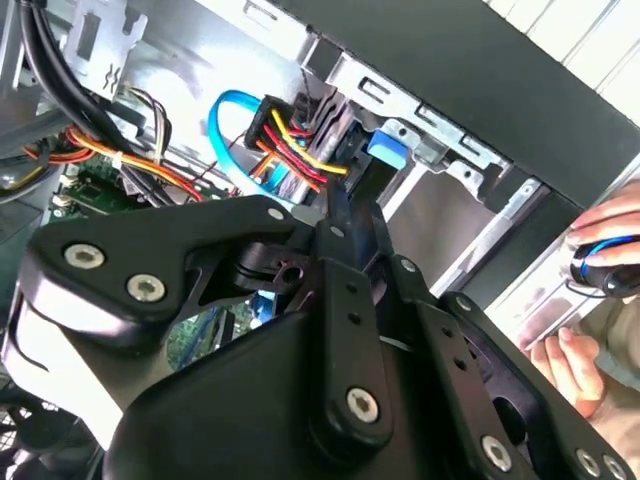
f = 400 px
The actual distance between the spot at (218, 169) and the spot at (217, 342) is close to 15 cm.
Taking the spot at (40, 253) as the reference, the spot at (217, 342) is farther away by 26 cm.
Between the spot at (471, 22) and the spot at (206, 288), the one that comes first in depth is the spot at (206, 288).
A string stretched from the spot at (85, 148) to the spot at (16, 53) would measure 9 cm.
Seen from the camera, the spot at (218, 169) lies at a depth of 33 cm.
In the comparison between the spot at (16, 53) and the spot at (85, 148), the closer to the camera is the spot at (16, 53).
